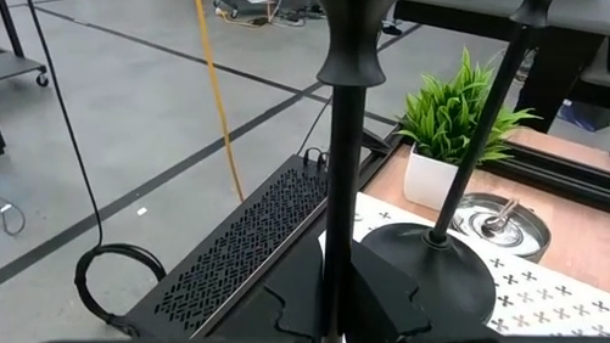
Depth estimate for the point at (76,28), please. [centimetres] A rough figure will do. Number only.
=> 360
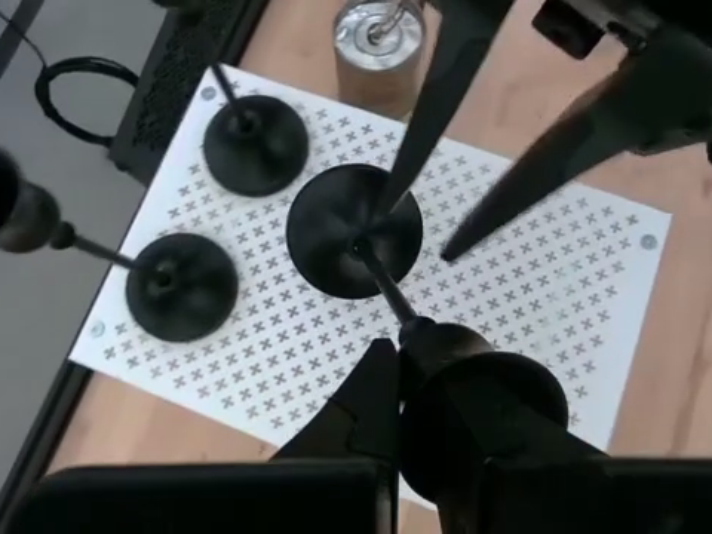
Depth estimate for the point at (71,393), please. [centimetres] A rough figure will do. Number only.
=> 41
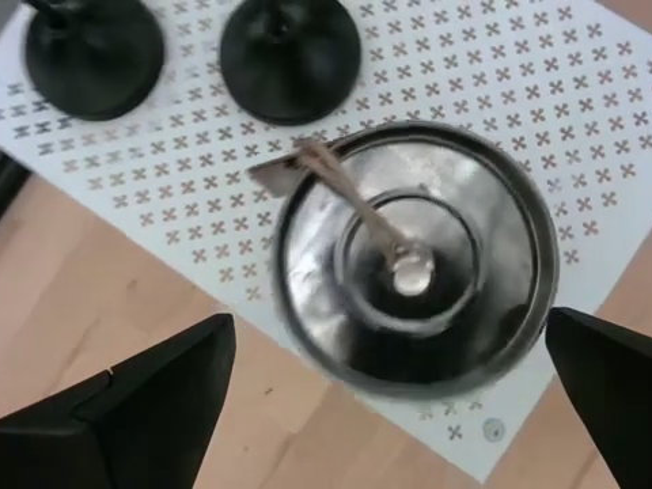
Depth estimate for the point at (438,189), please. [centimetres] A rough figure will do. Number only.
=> 12
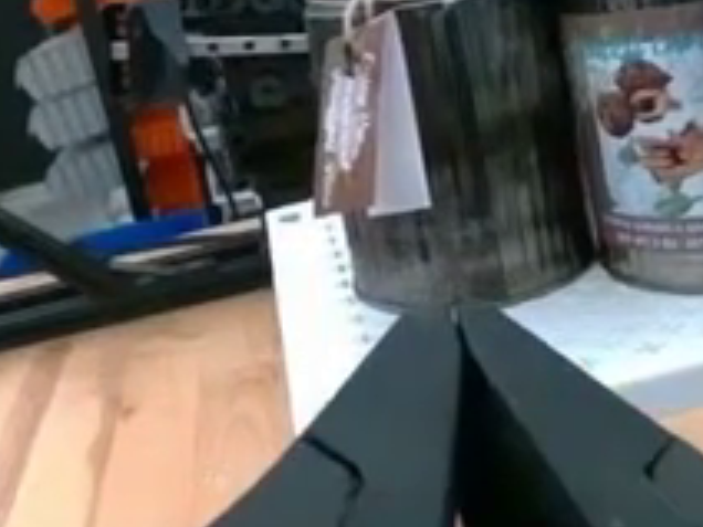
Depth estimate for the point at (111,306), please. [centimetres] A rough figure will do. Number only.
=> 77
